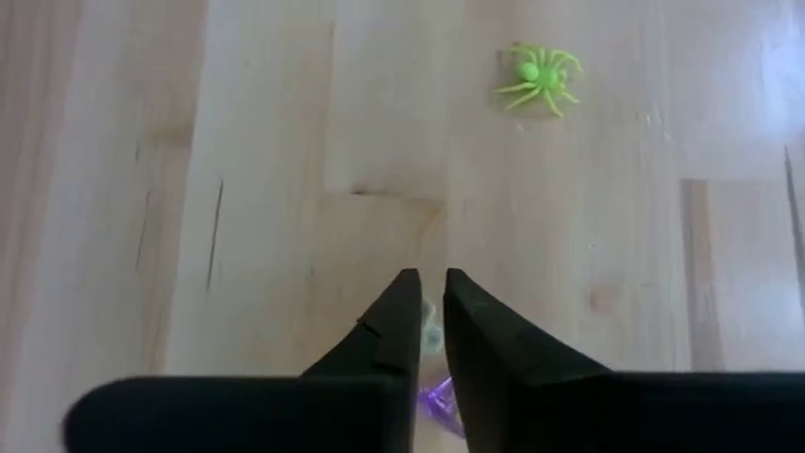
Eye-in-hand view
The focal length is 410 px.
measured fingertip distance to the lime-green spider near <541, 76>: 9.6 centimeters
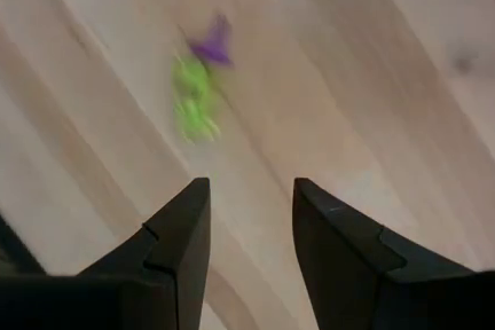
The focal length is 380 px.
measured fingertip distance to the green-and-purple trinket near <197, 87>: 9.5 centimeters
